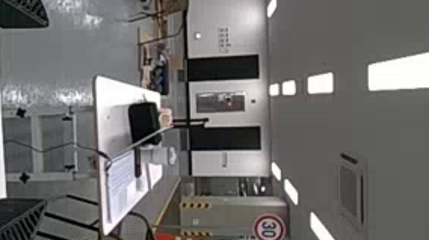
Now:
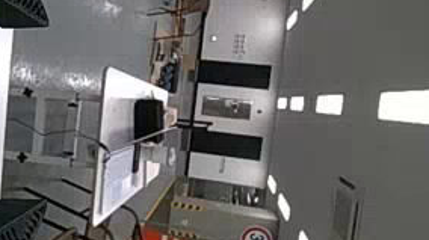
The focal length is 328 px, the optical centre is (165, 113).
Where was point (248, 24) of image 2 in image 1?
[230, 17]
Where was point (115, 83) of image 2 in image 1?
[106, 92]
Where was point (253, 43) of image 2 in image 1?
[237, 35]
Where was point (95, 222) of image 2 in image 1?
[106, 231]
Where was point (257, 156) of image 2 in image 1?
[257, 145]
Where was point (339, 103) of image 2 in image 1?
[329, 81]
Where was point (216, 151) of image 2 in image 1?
[216, 146]
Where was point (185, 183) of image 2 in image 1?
[190, 182]
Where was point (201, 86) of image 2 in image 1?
[192, 85]
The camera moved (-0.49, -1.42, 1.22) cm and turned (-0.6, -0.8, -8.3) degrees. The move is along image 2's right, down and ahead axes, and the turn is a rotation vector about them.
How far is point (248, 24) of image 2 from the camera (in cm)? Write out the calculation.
In image 1: (230, 17)
Lens distortion: small
Without the rotation = (230, 17) rotated by (0.6, 0.8, 8.3) degrees = (248, 24)
Shift in x = 248 - 248 = 0 px, too small to triangulate
Depth ≈ 867.2 cm
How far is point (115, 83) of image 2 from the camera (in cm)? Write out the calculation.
In image 1: (106, 92)
Lens distortion: small
Without the rotation = (106, 92) rotated by (0.6, 0.8, 8.3) degrees = (115, 81)
Shift in y = 81 - 83 = -2 px, too small to triangulate
Depth ≈ 129.0 cm
